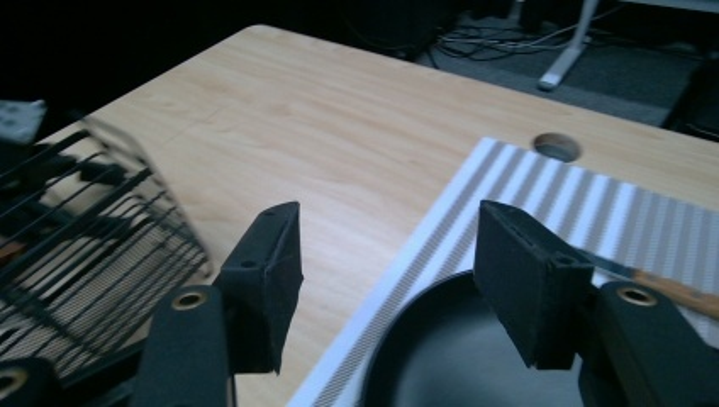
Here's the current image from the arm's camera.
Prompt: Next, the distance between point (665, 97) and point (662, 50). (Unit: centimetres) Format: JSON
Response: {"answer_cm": 41.2}

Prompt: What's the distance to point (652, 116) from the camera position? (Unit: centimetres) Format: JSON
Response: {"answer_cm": 140.5}

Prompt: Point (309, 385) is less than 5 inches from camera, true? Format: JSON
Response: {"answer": false}

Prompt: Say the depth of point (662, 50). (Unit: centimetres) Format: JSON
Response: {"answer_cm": 170.5}

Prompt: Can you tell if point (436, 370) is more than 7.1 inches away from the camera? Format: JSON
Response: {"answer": true}

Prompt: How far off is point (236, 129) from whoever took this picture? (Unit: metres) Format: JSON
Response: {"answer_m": 0.455}

